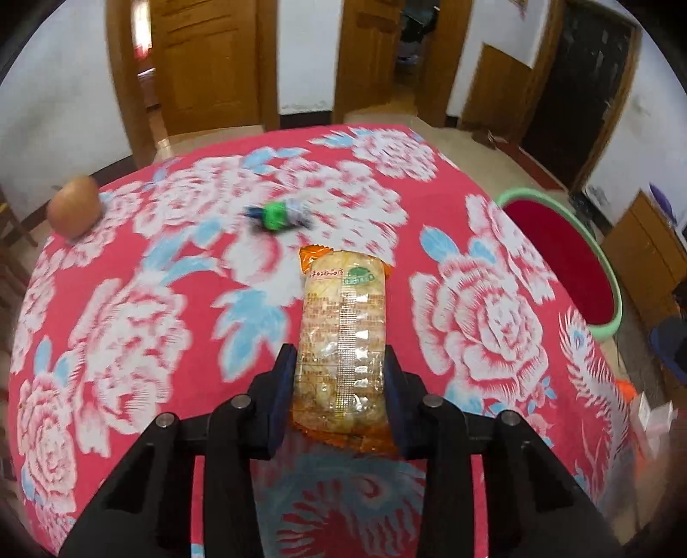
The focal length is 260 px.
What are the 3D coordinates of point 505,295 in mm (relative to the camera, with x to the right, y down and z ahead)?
(127, 9, 174)

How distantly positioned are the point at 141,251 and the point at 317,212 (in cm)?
15.4

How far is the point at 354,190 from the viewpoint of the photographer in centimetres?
23.0

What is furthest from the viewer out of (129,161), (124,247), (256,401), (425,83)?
(425,83)

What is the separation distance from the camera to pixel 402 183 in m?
0.24

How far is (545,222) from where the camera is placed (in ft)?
1.08

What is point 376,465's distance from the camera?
10.7 centimetres

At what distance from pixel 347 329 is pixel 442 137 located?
2085 millimetres

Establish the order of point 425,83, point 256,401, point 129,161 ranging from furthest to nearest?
point 425,83 > point 129,161 > point 256,401

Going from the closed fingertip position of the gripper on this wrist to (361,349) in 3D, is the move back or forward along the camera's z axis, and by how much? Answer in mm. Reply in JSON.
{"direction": "back", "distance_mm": 22}

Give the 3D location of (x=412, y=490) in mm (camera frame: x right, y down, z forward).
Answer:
(36, 104, 99)

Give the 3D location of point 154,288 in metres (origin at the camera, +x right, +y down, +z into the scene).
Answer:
(-0.132, 0.003, 0.155)

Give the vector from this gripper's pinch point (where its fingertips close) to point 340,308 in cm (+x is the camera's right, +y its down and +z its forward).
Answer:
(0.0, -2.4, -1.2)

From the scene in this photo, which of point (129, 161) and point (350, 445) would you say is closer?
point (350, 445)

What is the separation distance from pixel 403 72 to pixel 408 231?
11.962 feet

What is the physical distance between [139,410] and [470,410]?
0.629ft

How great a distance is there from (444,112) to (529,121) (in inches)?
41.92

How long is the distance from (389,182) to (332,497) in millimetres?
256

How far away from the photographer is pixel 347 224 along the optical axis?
20.2cm

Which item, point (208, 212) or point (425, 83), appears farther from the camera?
point (425, 83)

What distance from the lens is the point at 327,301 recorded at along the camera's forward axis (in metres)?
0.12

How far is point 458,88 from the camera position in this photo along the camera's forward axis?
1.53m

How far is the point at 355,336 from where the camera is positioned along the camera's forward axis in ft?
0.37

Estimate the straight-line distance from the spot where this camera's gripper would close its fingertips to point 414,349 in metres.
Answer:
0.05

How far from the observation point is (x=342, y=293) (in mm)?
123

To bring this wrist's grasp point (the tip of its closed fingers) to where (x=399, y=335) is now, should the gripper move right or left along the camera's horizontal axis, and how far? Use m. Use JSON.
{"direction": "right", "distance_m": 0.035}

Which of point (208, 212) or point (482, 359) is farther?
point (208, 212)
